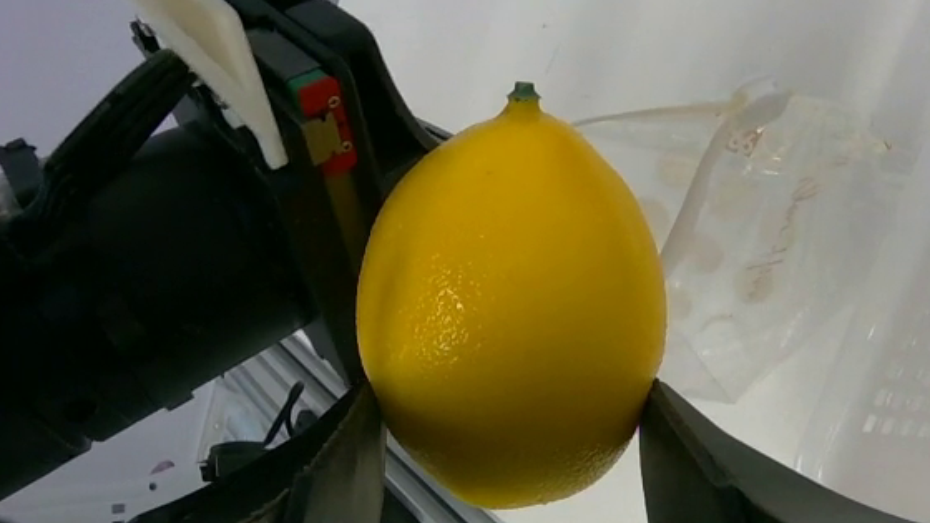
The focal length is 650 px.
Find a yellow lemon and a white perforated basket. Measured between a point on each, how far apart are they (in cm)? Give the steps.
Yellow lemon: at (510, 286), depth ≈ 11.3 cm
White perforated basket: at (927, 430), depth ≈ 25.6 cm
Gap in the image plane ≈ 17.1 cm
Depth gap = 25.6 - 11.3 = 14.3 cm
Total distance = sqrt(gap in the image plane^2 + depth gap^2) = sqrt(17.1^2 + 14.3^2) = 22.3 cm
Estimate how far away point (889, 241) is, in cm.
21.6
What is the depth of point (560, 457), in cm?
12.3
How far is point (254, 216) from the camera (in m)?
0.135
